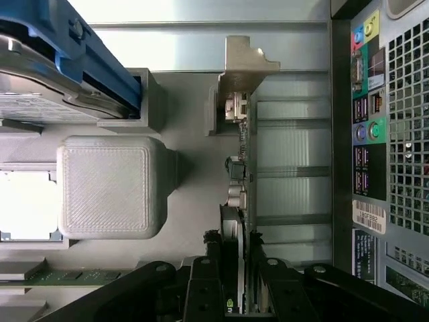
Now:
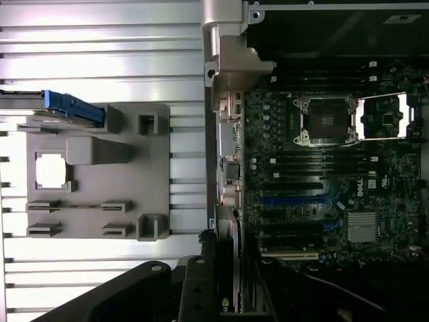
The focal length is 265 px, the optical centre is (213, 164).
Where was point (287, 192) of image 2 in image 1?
out of view
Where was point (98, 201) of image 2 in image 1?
[121, 262]
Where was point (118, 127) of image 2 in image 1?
[161, 119]
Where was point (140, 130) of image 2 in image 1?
[215, 126]
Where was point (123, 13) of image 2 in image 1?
out of view
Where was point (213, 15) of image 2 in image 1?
out of view
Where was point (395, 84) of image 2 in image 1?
out of view
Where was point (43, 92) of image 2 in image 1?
out of view
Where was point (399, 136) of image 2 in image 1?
out of view
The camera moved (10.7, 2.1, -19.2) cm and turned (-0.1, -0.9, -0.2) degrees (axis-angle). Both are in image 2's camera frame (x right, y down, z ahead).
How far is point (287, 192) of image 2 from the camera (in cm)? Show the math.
Same point in image 1: out of view, so can't triangulate
Estimated depth ≈ 39.1 cm
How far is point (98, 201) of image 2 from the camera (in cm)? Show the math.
Same point in image 1: (121, 262)
Lens distortion: small
Without the rotation = (121, 262) rotated by (0.1, 0.9, 0.2) degrees = (125, 261)
Parallax in y = 261 - 201 = 60 px
Pixels from centre = 261 - 164 = 97 px
Depth = (focal length × move down - pixels from centre × move ahead) / parallax = (265 × 2.1 - 97 × (-19.2)) / 60 = (556.5 - (-1862.4)) / 60 = 2418.9 / 60 = 40.3 cm
